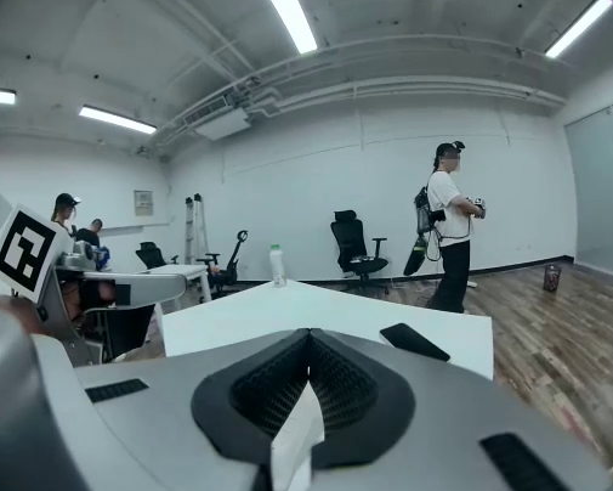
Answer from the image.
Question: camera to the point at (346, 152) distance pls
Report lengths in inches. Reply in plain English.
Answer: The distance between the lens and the point at (346, 152) is 97.7 in.

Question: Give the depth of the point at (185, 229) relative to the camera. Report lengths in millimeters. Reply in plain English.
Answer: Looking through the camera, the point at (185, 229) is about 3553 mm away.

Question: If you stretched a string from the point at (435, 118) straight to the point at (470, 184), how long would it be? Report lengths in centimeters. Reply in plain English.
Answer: A string stretched from the point at (435, 118) to the point at (470, 184) would measure 111.0 cm.

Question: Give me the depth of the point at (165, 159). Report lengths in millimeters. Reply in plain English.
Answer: The point at (165, 159) has a depth from the camera of 3444 mm.

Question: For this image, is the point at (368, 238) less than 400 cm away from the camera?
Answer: yep

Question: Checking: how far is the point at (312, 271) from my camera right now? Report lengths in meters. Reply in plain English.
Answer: The camera sees the point at (312, 271) at a depth of 2.906 m.

